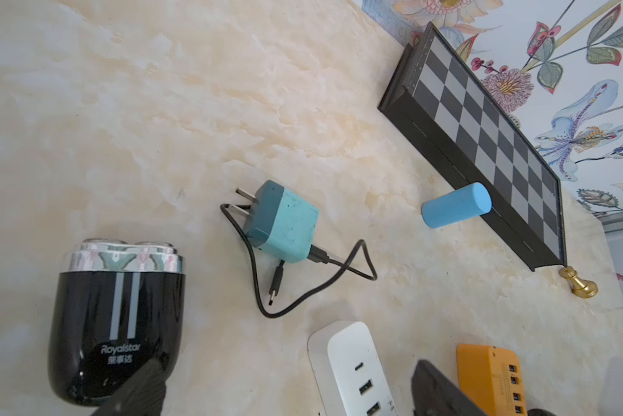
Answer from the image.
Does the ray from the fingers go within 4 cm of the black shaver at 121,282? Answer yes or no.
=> no
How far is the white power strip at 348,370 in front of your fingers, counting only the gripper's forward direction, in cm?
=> about 6.2 cm
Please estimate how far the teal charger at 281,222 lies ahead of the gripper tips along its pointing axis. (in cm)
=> about 10.5 cm
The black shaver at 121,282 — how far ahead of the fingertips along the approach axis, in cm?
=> about 4.3 cm
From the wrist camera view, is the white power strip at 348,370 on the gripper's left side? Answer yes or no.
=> no
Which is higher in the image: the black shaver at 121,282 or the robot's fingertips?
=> the black shaver at 121,282
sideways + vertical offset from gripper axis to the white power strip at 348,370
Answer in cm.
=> right 3.9 cm / down 8.0 cm
